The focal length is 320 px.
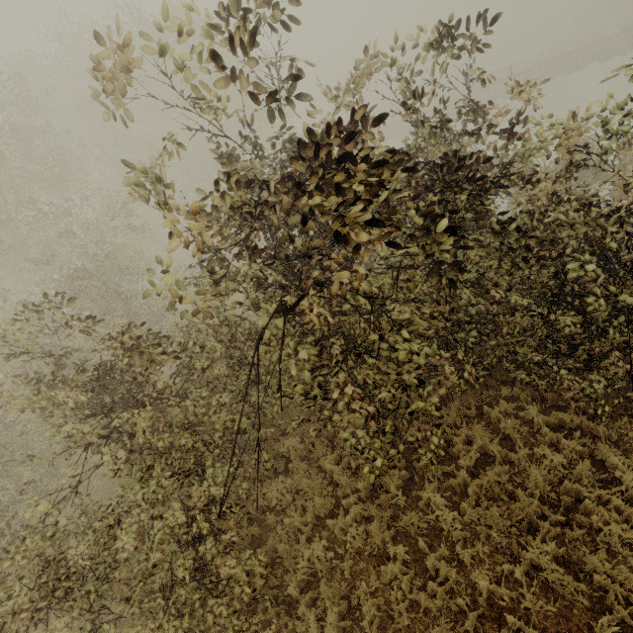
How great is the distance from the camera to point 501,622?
4.30 meters

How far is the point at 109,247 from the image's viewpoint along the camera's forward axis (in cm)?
1205

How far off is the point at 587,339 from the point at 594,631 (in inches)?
156

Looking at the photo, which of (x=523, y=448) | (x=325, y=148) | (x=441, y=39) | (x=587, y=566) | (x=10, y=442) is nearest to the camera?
(x=325, y=148)

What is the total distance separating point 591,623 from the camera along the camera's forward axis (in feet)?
13.2

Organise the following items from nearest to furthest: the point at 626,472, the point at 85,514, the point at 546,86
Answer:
the point at 626,472 < the point at 85,514 < the point at 546,86

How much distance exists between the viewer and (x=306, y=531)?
6391 mm

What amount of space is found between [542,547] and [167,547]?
17.0 feet

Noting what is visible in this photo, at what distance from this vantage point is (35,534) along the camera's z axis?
17.2 feet

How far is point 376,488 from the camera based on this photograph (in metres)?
6.63

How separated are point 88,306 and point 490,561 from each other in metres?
12.7

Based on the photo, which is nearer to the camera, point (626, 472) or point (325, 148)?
point (325, 148)

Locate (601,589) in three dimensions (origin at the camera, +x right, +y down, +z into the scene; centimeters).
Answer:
(392, 376, 435)

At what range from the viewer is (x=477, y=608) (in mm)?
4684

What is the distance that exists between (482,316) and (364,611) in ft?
17.3

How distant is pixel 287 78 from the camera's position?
7.72 ft

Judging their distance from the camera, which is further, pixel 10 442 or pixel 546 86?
pixel 546 86

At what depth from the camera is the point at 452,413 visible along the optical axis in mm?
6820

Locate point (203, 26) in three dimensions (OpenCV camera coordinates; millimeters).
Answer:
(-1163, -2981, 3250)

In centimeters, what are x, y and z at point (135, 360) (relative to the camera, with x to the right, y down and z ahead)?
(-302, 74, 530)

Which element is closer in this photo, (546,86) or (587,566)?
(587,566)
